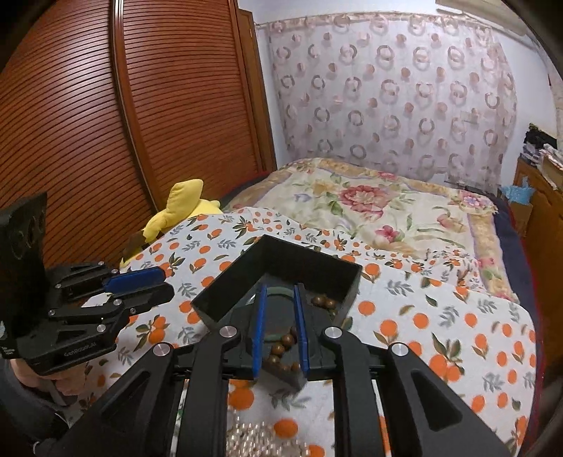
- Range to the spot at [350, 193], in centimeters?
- 105.3cm
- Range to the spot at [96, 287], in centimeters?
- 13.7cm
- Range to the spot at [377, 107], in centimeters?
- 148.6cm
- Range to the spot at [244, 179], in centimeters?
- 123.3cm
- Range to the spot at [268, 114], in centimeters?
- 190.5cm
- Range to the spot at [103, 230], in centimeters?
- 63.4cm
